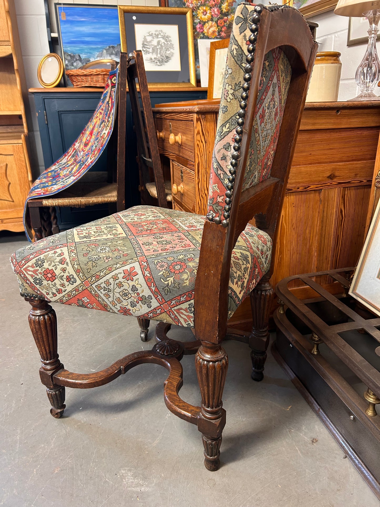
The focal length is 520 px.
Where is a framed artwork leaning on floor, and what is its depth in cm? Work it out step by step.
Pixel: (160, 43)
Edge pixels: (133, 5), (191, 85)
Apparent size = √((191 - 133)² + (85 - 5)²) = 99 px
Physical size ≈ 57.1 cm
Depth = focal length × physical size / apparent size = 520 × 57.1 / 99 = 299.9 cm
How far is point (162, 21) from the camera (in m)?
3.002
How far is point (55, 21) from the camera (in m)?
3.053
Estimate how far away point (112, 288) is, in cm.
125.4
